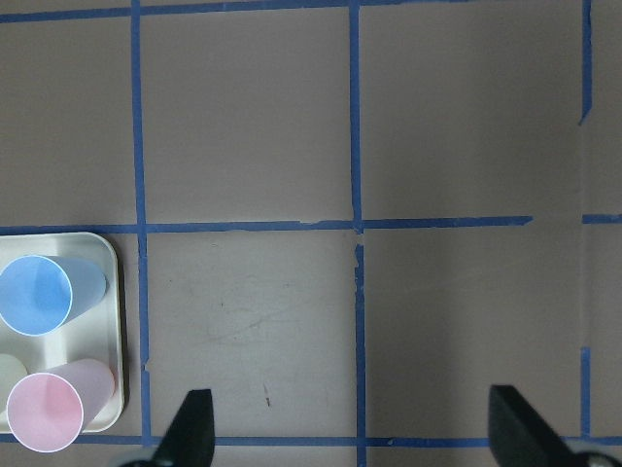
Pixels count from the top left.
distance from camera to the spot at pixel [109, 54]:
50 cm
distance from camera to the spot at pixel [384, 337]:
49 cm
distance from camera to the spot at pixel [167, 205]:
50 cm
distance from camera to the spot at pixel [150, 393]:
51 cm
distance from camera to the spot at pixel [601, 189]:
48 cm
distance from camera to the spot at pixel [365, 185]:
49 cm
3D distance between the spot at pixel [167, 205] and the spot at pixel [365, 185]:
22 cm
